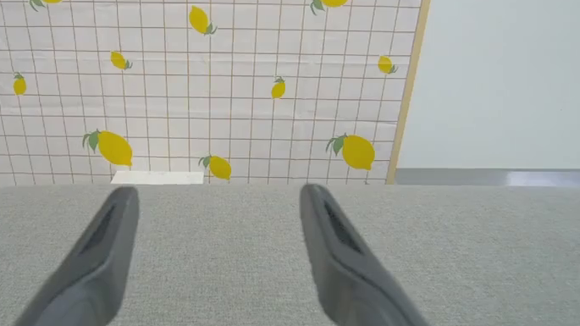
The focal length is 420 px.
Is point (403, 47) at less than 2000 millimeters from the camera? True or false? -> true
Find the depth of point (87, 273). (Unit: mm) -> about 74 millimeters
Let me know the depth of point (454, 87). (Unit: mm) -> about 1235 millimeters
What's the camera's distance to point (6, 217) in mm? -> about 390 millimeters
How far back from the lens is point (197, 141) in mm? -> about 992 millimeters
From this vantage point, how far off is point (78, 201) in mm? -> about 430 millimeters
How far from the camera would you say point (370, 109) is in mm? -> about 1033 millimeters
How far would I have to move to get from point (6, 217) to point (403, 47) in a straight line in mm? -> about 866 millimeters
